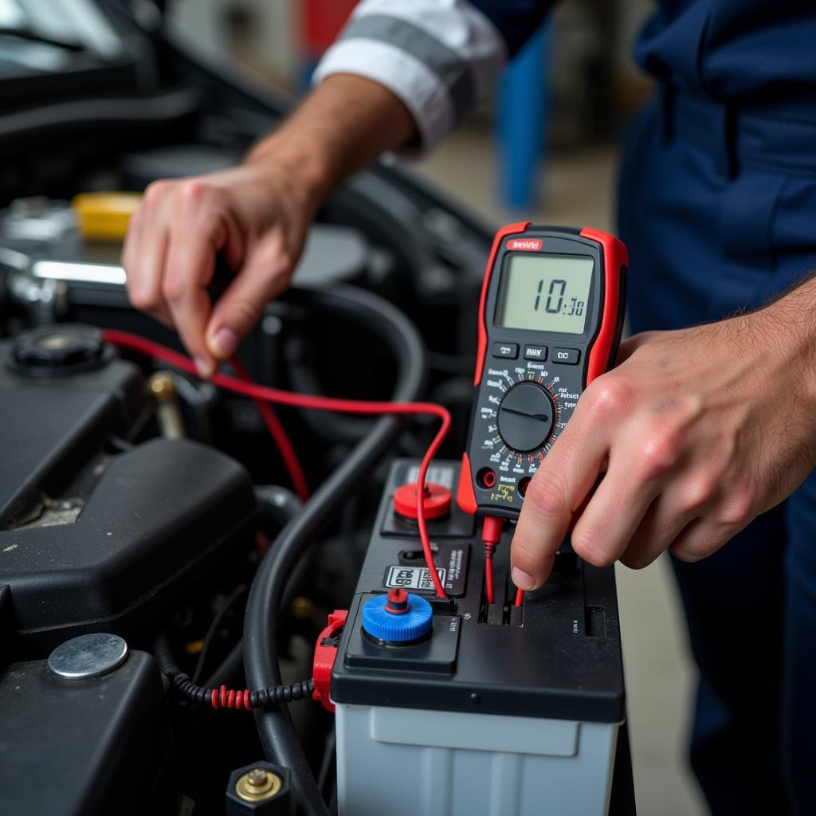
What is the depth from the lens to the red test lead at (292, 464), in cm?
77.7
